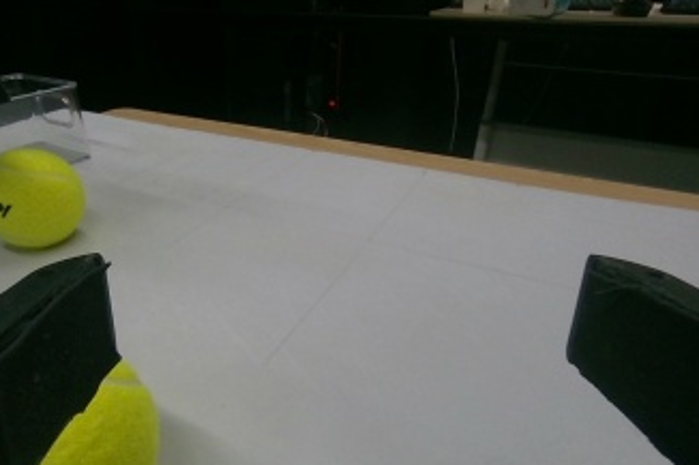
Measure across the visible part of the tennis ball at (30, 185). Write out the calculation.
Physical span ≈ 6.4 cm
Edge pixels: (30, 148), (30, 247)
Apparent span = 247 - 148 = 99 px
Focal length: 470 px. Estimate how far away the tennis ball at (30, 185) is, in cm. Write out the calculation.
Distance from the camera = focal length * physical span / apparent span = 470 * 6.4 / 99 = 30.4 cm
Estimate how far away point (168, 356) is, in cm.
23.1
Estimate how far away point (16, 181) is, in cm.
28.6
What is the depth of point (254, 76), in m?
1.480
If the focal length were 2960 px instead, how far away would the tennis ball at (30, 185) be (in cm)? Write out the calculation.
Distance from the camera = focal length * physical span / apparent span = 2960 * 6.4 / 99 = 191.4 cm
